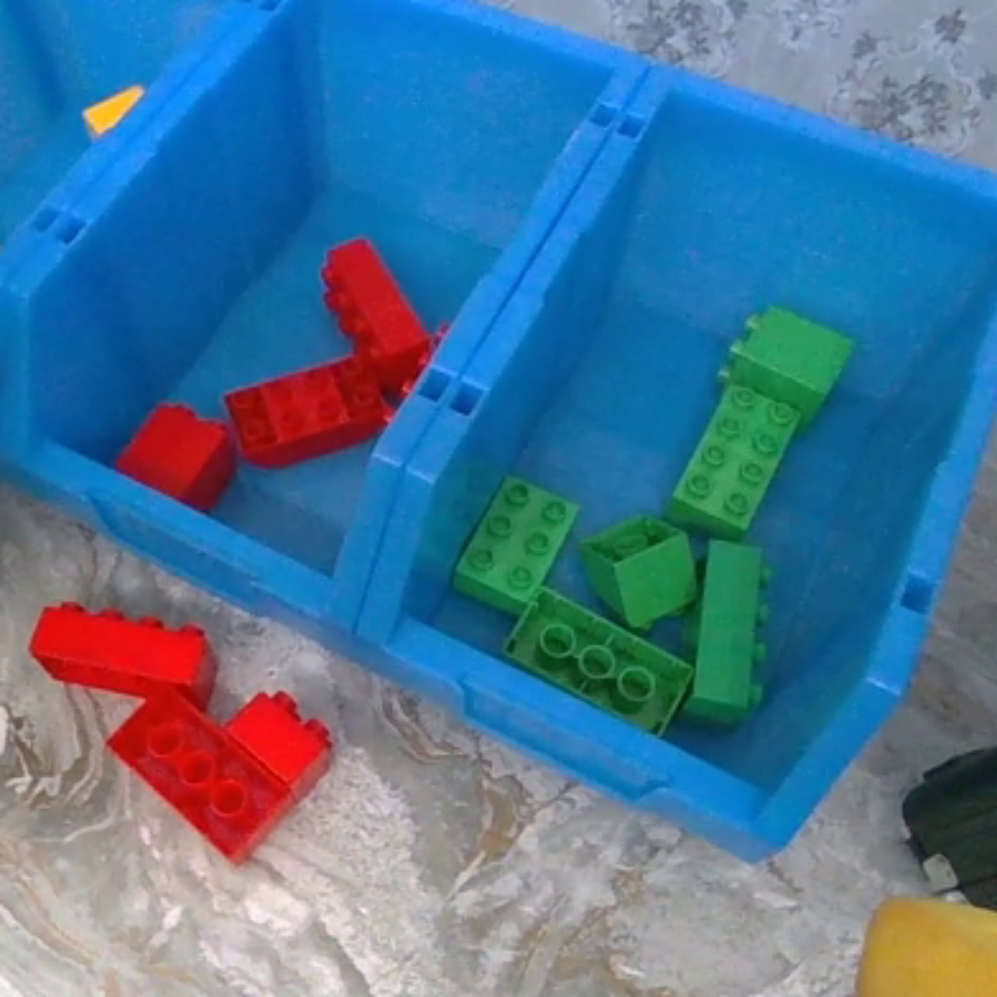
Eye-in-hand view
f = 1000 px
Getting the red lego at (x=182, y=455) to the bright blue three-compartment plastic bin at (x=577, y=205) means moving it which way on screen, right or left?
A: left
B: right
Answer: B
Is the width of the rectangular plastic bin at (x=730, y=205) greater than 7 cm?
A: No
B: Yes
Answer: B
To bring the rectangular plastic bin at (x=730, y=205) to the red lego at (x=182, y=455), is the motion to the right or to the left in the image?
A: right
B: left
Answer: B
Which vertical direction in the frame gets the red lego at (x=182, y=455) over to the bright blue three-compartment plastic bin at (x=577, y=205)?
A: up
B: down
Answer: A
